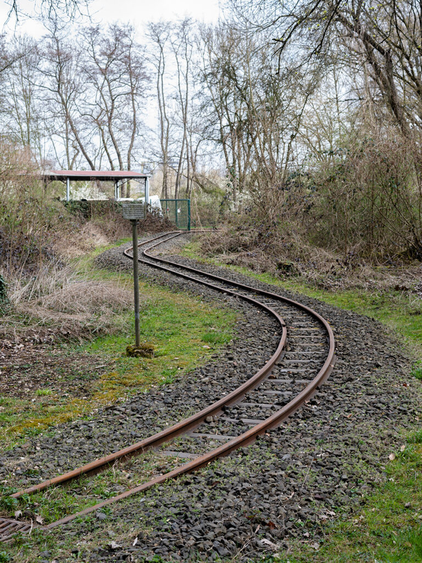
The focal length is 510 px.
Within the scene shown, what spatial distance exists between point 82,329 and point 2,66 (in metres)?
20.0

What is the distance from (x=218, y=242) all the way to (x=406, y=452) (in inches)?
635

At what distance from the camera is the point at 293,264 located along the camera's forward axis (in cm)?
1580

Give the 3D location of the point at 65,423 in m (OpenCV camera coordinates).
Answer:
(-1.62, 1.58, 5.65)

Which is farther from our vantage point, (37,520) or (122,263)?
(122,263)

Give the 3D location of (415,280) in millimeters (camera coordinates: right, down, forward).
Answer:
(5205, -21, 12945)

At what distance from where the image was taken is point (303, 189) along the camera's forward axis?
690 inches

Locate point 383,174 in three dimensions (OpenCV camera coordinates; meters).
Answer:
(4.98, -3.08, 14.62)

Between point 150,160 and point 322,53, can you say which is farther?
point 150,160

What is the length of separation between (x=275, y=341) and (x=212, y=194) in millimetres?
29457

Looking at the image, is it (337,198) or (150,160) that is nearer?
(337,198)

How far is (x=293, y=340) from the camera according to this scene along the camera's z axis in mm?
8867

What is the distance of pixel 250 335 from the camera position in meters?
9.22

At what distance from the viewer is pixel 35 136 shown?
29.2 meters

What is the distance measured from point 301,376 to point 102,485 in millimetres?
3567

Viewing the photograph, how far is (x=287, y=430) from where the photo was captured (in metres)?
5.40

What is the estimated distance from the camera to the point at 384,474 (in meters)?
4.44

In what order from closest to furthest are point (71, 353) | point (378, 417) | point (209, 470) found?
point (209, 470) < point (378, 417) < point (71, 353)

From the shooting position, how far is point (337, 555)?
11.1ft

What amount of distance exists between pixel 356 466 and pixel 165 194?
42.1m

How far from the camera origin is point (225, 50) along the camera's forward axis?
27109mm

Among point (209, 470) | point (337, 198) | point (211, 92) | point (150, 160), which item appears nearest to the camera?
point (209, 470)

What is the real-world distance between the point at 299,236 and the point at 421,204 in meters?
4.08
